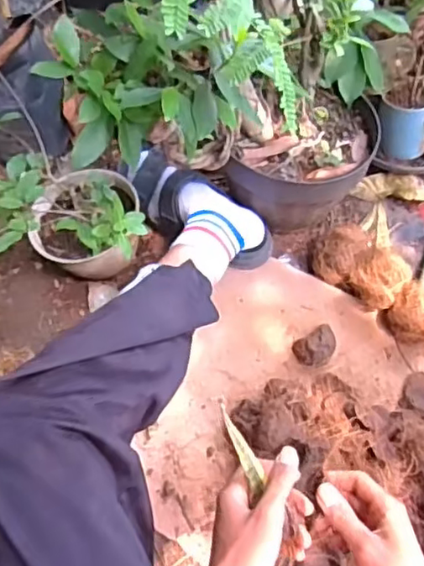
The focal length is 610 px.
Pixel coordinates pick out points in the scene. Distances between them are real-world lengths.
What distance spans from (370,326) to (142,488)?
1.395 feet

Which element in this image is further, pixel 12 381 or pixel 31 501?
pixel 12 381

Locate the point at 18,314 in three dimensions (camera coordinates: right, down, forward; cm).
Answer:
(-26.9, 4.2, 87.7)

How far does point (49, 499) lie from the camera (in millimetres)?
477

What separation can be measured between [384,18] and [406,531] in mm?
663

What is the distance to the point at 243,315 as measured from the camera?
873mm

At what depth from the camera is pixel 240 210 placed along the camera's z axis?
0.862m

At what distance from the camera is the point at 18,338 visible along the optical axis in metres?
0.866

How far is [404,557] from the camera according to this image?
0.525 metres

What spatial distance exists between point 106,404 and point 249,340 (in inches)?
13.58

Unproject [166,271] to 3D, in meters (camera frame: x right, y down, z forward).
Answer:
(-0.052, -0.014, 0.708)

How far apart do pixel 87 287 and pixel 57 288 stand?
0.148ft

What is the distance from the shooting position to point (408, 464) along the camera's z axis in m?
0.763

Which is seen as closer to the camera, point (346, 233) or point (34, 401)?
point (34, 401)

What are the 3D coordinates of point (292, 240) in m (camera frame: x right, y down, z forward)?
(0.122, -0.065, 0.926)

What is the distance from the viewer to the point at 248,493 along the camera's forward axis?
0.549m

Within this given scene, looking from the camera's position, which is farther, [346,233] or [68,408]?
[346,233]

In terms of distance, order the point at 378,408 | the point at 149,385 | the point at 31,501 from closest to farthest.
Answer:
the point at 31,501 → the point at 149,385 → the point at 378,408

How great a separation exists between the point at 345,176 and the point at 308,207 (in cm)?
7.6

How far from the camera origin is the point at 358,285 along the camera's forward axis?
851 mm

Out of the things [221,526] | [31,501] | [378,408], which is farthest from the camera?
[378,408]

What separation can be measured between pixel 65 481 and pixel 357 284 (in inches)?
19.79

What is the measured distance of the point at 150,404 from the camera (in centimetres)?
62.8
